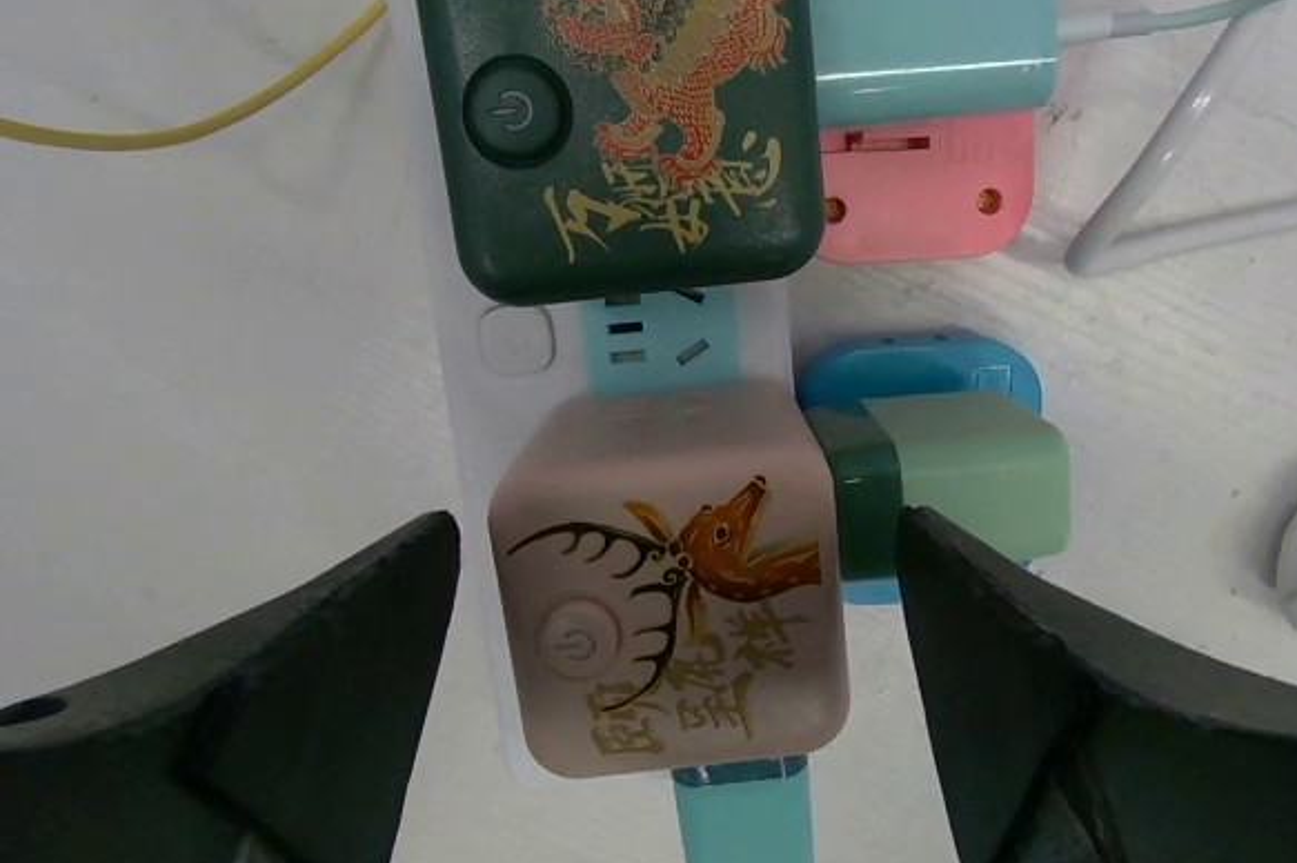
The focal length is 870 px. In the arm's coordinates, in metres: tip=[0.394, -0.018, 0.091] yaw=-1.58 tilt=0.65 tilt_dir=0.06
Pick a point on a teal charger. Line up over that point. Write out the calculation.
Teal charger: at (922, 34)
Where the gripper would land: (678, 523)
Offset right in the image ≈ 0.038 m
Offset up in the image ≈ 0.081 m
Image right, in the arm's axes = (cos(yaw), sin(yaw)) = (cos(-1.58), sin(-1.58)) = (-0.009, -1.000)
Image up, in the arm's axes = (-sin(yaw), cos(yaw)) = (1.000, -0.009)
Move = offset right × image right + offset up × image up = 0.038 × (-0.009, -1.000) + 0.081 × (1.000, -0.009) = (0.081, -0.039) m
New position = tip + move = (0.394, -0.018) + (0.081, -0.039) = (0.475, -0.057) m
Length of the move = √(0.081² + (-0.039)²) = 0.090 m
Lined up to begin with (within 0.02 m)? 0.090 ≥ 0.02, so no
